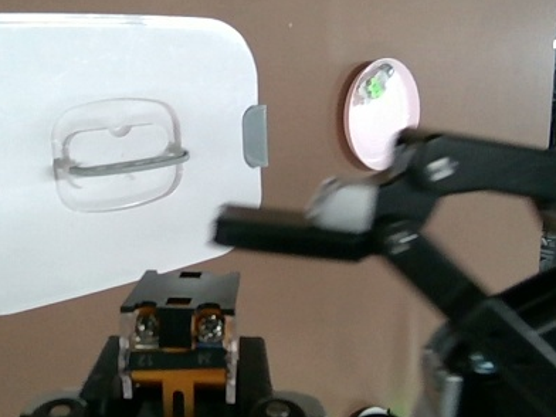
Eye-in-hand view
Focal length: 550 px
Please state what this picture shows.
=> The picture shows black gripper parts above a brown surface, along with a white lid, a pink dish and a black-and-orange component with screws.
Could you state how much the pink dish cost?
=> The photo cannot show its price.
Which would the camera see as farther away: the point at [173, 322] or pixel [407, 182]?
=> Pixel [407, 182], it's more distant.
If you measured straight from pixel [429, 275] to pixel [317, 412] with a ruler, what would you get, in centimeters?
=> I'd say 5.2 centimetres.
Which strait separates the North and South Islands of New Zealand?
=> Cook Strait.
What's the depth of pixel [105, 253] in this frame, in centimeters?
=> Approximately 47.8 centimetres.
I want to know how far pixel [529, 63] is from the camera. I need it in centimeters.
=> Around 129.1 centimetres.
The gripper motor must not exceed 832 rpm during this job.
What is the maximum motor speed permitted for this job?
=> The maximum permitted motor speed is 832 rpm.
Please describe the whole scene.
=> A white lid with a handle and a grey clip occupies the left side of a brown surface, and a pink dish holding a small item with a bright green part lies towards the upper right. Black mechanical gripper parts extend in from the right. A black-and-orange component with metal screws appears near the bottom.
